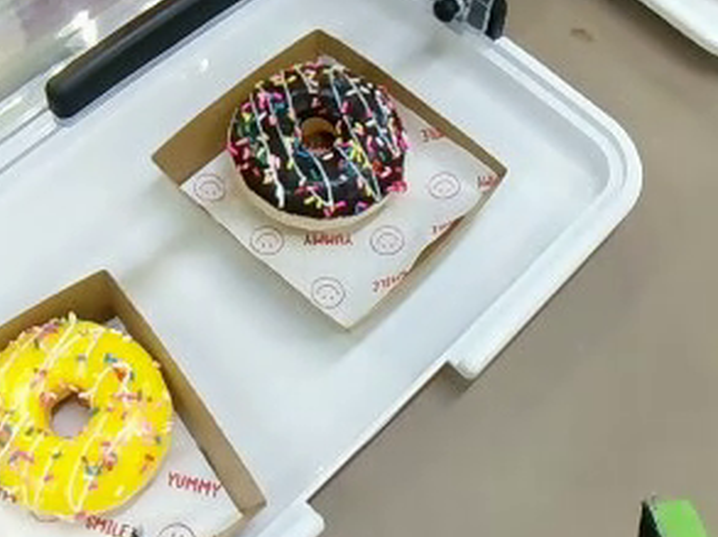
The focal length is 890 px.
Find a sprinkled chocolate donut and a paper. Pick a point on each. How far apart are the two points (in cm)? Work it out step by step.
Sprinkled chocolate donut: pixel (319, 143), depth ≈ 46.0 cm
Paper: pixel (349, 268), depth ≈ 46.5 cm
Offset across the image ≈ 6.7 cm
Depth offset = 46.5 - 46.0 = 0.5 cm
Distance = √(offset across the image² + depth offset²) = √(6.7² + 0.5²) = 6.7 cm
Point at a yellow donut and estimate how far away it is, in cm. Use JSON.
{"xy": [96, 469], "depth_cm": 37.3}
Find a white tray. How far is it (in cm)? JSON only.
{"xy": [300, 388], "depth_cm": 43.4}
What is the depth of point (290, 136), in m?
0.452
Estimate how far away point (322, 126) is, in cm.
46.8
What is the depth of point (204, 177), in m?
0.475
